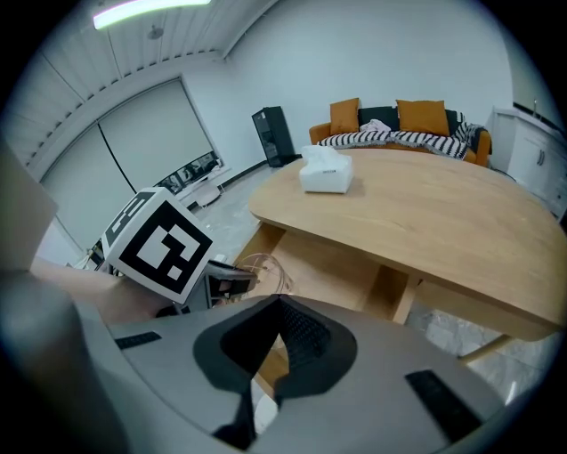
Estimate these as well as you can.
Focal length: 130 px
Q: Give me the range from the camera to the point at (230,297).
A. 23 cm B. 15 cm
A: B. 15 cm
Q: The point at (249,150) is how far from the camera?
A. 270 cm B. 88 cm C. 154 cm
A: A. 270 cm
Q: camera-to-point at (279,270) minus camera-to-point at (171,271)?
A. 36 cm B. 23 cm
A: B. 23 cm
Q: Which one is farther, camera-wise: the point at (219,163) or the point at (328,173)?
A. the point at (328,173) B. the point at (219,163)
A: B. the point at (219,163)
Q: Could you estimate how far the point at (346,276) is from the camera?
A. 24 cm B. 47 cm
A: A. 24 cm
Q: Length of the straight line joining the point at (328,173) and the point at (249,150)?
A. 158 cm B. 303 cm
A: B. 303 cm
